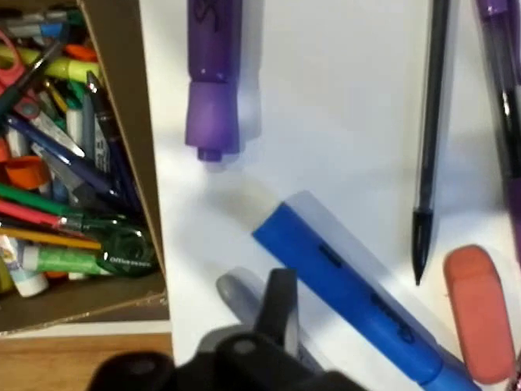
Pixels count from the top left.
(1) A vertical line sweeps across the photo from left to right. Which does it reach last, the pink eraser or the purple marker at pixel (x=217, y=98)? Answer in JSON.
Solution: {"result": "the pink eraser"}
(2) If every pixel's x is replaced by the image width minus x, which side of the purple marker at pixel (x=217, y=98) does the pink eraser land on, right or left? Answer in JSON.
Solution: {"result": "left"}
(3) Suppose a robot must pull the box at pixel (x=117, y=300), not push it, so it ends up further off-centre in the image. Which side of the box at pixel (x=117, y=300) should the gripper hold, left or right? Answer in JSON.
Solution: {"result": "left"}
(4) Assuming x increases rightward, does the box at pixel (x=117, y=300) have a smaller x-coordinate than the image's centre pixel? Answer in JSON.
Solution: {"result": "yes"}
